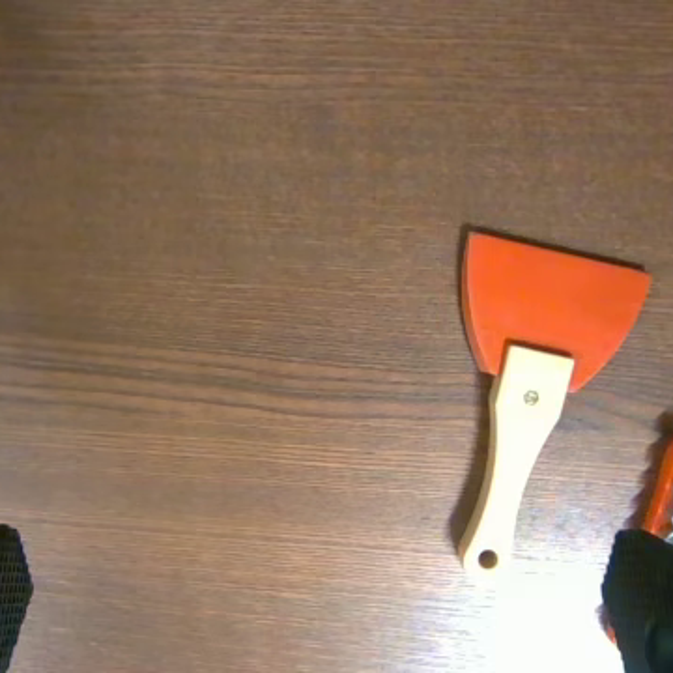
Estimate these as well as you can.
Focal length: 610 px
the orange scraper at (550, 300) offset from gripper (L/R): 4.9 inches to the right
forward gap from the gripper tips along the gripper's pointing direction to the orange scraper at (550, 300): 8.8 inches
